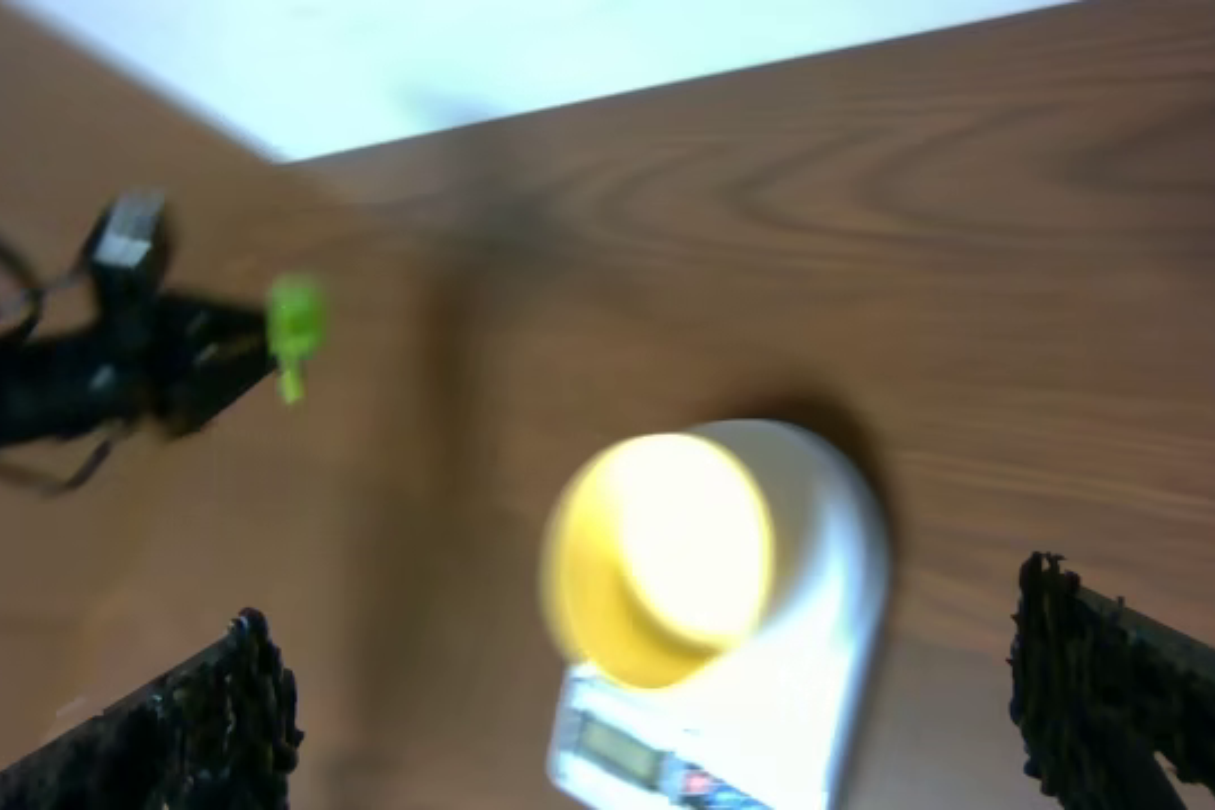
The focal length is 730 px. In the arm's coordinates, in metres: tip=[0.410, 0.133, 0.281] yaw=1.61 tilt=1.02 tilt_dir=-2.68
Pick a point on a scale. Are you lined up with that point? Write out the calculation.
Scale: at (725, 741)
Spot straight below the gripper: (1003, 735)
Gap right in the image ≈ -0.122 m
Gap up in the image ≈ -0.001 m
Image right, in the arm's axes = (cos(yaw), sin(yaw)) = (cos(1.61), sin(1.61)) = (-0.039, 0.999)
Image up, in the arm's axes = (-sin(yaw), cos(yaw)) = (-0.999, -0.039)
Move = gap right × image right + gap up × image up = -0.122 × (-0.039, 0.999) + (-0.001) × (-0.999, -0.039) = (0.006, -0.122) m
Goal = tip + move = (0.410, 0.133) + (0.006, -0.122) = (0.416, 0.011) m
Distance to move = √(0.006² + (-0.122)²) = 0.122 m
Lined up (within 0.02 m)? 0.122 ≥ 0.02, so no
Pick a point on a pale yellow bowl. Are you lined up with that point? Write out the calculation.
Pale yellow bowl: at (660, 554)
Spot straight below the gripper: (1003, 735)
Gap right in the image ≈ -0.139 m
Gap up in the image ≈ 0.087 m
Image right, in the arm's axes = (cos(yaw), sin(yaw)) = (cos(1.61), sin(1.61)) = (-0.039, 0.999)
Image up, in the arm's axes = (-sin(yaw), cos(yaw)) = (-0.999, -0.039)
Move = gap right × image right + gap up × image up = -0.139 × (-0.039, 0.999) + 0.087 × (-0.999, -0.039) = (-0.081, -0.142) m
Goal = tip + move = (0.410, 0.133) + (-0.081, -0.142) = (0.329, -0.009) m
Distance to move = √((-0.081)² + (-0.142)²) = 0.163 m
Lined up (within 0.02 m)? 0.163 ≥ 0.02, so no
